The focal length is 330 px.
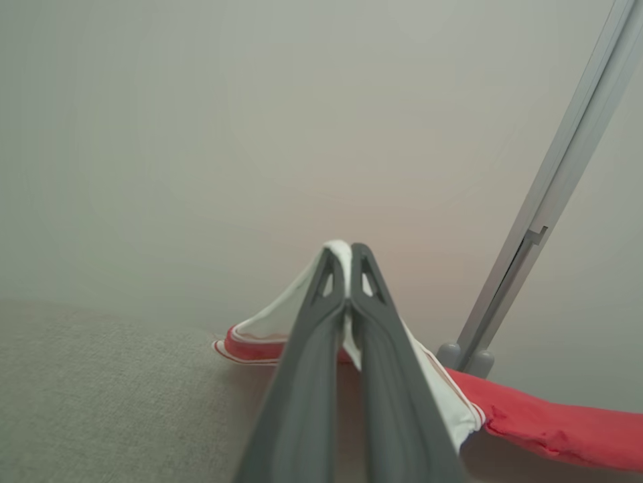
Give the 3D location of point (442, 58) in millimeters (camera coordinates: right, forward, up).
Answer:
(172, 442, 261)

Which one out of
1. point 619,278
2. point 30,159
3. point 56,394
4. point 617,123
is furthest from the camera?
point 30,159

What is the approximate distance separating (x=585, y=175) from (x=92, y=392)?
2.161 ft

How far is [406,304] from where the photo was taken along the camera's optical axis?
1.937ft

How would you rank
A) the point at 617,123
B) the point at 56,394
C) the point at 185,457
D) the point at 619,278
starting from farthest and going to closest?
the point at 619,278
the point at 617,123
the point at 56,394
the point at 185,457

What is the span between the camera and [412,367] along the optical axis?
63mm

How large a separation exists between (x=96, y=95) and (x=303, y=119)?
0.321 meters

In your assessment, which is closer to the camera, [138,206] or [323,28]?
[323,28]

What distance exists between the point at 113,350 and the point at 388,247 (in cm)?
40.2

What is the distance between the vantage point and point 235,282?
2.011 feet

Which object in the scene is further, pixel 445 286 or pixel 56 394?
pixel 445 286

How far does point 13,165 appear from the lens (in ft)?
1.917

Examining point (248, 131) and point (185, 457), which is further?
point (248, 131)

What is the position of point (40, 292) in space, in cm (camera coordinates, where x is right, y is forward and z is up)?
(-54.7, 67.8, -9.9)

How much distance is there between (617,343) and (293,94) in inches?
29.35

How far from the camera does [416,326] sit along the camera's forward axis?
60.6 cm

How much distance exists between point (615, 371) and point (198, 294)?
0.832m

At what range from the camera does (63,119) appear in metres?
0.540

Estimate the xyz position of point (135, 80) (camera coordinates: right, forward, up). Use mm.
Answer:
(-277, 503, 241)

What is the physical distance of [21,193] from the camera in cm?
60.4

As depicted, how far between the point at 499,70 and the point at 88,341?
22.78 inches

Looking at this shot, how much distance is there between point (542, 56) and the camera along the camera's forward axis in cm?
42.4

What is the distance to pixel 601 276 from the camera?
528 mm
